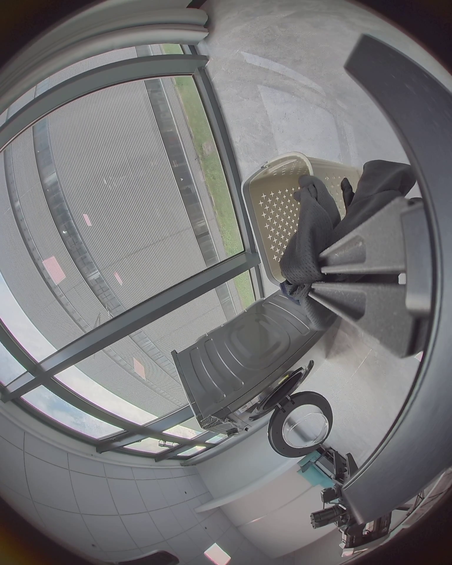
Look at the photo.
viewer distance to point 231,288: 1255 mm
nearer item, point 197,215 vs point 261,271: point 197,215
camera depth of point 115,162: 585 mm
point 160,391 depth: 1283 mm
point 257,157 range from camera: 676 mm
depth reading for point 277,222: 511 mm
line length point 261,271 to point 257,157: 807 mm
